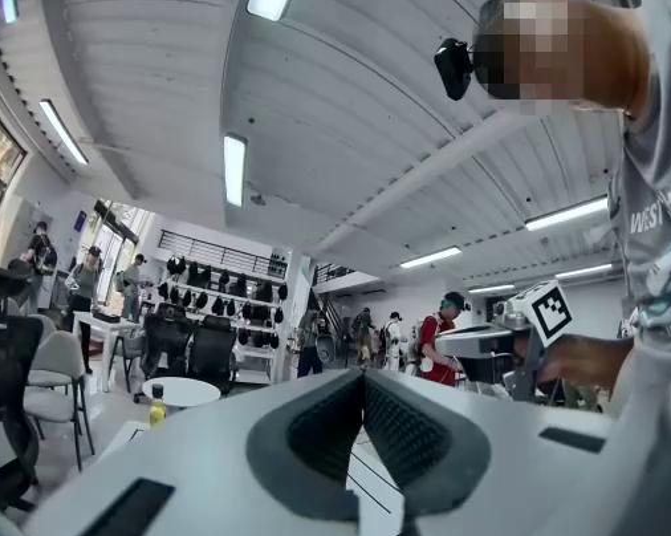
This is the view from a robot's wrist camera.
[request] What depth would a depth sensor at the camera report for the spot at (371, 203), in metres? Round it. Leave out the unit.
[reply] 2.6
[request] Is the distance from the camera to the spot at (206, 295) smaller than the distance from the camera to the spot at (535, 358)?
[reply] no
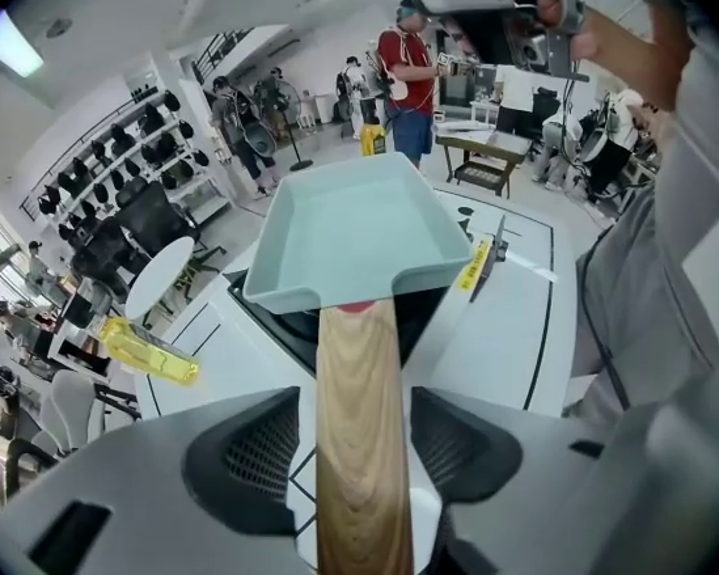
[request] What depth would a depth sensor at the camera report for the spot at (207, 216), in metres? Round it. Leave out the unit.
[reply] 2.3
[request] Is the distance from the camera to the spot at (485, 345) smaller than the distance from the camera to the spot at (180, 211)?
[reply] yes
